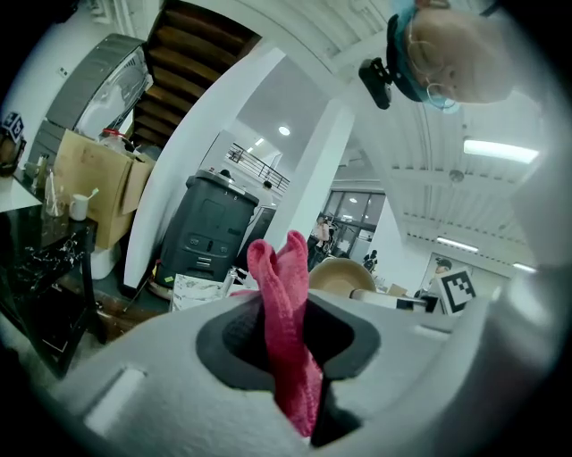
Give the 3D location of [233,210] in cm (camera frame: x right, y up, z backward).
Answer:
(-38.2, 11.8, -96.0)

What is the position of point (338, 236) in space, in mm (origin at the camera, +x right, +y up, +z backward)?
(2436, -506, -5960)

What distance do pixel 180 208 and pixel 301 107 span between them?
15.123 feet

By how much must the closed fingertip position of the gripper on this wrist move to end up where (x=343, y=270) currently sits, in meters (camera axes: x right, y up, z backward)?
(0.089, -0.020, -0.099)

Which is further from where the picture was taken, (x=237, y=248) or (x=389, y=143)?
(x=389, y=143)

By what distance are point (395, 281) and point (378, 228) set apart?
2.167 meters

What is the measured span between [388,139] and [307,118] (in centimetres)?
342.2

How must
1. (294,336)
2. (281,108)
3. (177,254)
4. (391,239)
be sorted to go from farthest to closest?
(391,239)
(281,108)
(177,254)
(294,336)

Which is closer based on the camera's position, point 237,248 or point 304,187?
point 304,187

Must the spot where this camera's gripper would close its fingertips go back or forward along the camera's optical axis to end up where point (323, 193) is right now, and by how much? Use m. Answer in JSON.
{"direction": "forward", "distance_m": 0.849}

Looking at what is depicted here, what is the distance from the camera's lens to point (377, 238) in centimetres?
475.6

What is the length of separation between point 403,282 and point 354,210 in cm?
357.9

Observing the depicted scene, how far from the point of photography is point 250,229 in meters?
1.518

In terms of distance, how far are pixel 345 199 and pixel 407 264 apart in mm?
3921

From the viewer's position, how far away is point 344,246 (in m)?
5.591

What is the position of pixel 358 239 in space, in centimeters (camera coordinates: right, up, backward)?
(308.5, -57.5, -524.5)

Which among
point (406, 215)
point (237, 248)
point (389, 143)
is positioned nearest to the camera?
point (237, 248)

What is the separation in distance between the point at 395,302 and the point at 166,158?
1.030 metres

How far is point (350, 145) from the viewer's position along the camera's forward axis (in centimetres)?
415.3

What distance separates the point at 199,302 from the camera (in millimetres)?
483

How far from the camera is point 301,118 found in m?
3.844

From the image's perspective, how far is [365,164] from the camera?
470.9 cm

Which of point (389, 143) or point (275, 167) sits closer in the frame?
point (389, 143)

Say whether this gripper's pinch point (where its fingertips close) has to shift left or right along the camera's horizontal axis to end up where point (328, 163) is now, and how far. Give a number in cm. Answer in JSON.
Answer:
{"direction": "right", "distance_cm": 31.2}

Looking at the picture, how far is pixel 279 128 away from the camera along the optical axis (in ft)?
14.961

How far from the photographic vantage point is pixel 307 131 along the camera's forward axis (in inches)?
170.65

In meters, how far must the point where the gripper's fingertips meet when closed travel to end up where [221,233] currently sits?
0.956
